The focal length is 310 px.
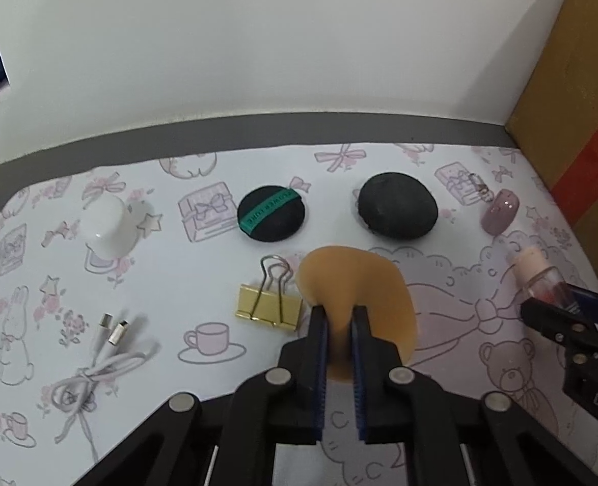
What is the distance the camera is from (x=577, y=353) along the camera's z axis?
0.297 feet

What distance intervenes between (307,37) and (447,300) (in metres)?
0.209

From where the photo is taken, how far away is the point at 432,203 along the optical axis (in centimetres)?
19.0

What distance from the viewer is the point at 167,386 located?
0.448 ft

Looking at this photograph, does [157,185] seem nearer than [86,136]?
Yes

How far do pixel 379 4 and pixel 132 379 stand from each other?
0.946 ft

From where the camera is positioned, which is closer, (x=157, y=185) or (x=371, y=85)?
(x=157, y=185)

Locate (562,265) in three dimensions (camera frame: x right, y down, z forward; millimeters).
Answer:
(202, 20, 179)

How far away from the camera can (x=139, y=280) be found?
167 millimetres

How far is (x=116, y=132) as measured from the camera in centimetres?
24.1

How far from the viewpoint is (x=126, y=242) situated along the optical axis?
0.172 metres

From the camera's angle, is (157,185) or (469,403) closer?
(469,403)

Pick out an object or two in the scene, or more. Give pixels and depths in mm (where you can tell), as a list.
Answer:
- coiled white cable [102, 365]
- gold binder clip [270, 307]: 156 mm
- green band [266, 210]
- white cap [110, 225]: 159 mm
- tan makeup sponge [361, 284]: 121 mm
- plain dark puff [397, 204]: 186 mm

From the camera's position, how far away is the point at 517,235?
19.3 centimetres

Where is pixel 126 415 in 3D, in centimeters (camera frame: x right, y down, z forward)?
(-9.2, 8.8, 12.5)

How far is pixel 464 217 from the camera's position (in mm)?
200

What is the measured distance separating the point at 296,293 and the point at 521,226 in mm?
180

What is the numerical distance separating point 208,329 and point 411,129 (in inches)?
9.07
